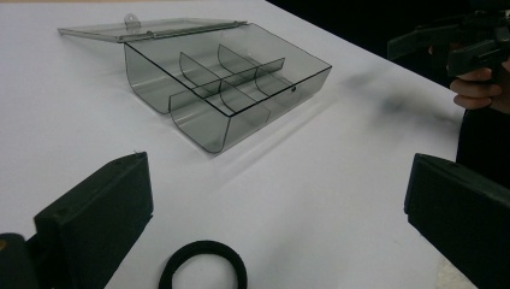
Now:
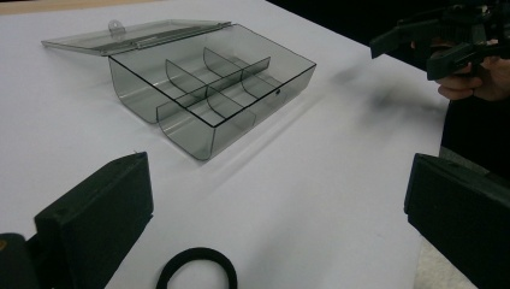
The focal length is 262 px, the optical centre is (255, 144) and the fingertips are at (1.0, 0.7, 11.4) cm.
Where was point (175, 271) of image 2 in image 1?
[181, 264]
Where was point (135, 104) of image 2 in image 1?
[147, 93]
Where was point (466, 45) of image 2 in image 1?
[489, 41]
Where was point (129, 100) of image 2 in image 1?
[141, 89]
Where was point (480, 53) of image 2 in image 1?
[505, 50]
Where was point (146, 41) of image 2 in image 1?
[162, 32]
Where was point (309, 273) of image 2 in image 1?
[323, 277]
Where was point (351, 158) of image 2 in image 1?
[364, 161]
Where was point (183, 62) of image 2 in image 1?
[197, 57]
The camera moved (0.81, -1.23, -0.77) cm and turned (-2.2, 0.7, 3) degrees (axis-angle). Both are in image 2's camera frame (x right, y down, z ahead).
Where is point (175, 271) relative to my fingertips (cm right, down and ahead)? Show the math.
In image 1: (181, 264)
Lens distortion: small
Corrected for the turn = (181, 264) rotated by (2.2, -0.7, -3) degrees = (185, 256)
Parallax in y = 256 - 271 = -15 px
Pixels from centre = 256 - 144 = 112 px
Depth = (focal length × move down - pixels from centre × move ahead) / parallax = (262 × (-1.23) - 112 × (-0.77)) / (-15) = (-322.26 - (-86.24)) / (-15) = -236.02 / (-15) = 15.7 cm
Right of the camera = (x - centre x) × depth / focal length = (175 - 255) × 15.7 / 262 = -4.8 cm
Down from the camera = (y - centre y) × depth / focal length = (271 - 144) × 15.7 / 262 = 7.6 cm
Offset = (right, down, depth) - fingertips = (-4.8, 7.6, 15.7) - (1.0, 0.7, 11.4) = (-5.8, 6.9, 4.3) cm
Is that point where the fingertips would close? no
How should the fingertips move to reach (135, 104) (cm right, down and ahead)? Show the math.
In image 1: (147, 93)
Lens distortion: small
Corrected for the turn = (147, 93) rotated by (2.2, -0.7, -3) degrees = (140, 88)
Parallax in y = 88 - 104 = -16 px
Pixels from centre = 88 - 144 = -56 px
Depth = (focal length × move down - pixels from centre × move ahead) / parallax = (262 × (-1.23) - (-56) × (-0.77)) / (-16) = (-322.26 - 43.12) / (-16) = -365.38 / (-16) = 22.8 cm
Right of the camera = (x - centre x) × depth / focal length = (135 - 255) × 22.8 / 262 = -10.4 cm
Down from the camera = (y - centre y) × depth / focal length = (104 - 144) × 22.8 / 262 = -3.5 cm
Offset = (right, down, depth) - fingertips = (-10.4, -3.5, 22.8) - (1.0, 0.7, 11.4) = (-11.4, -4.2, 11.4) cm
Is that point where the fingertips would close? no
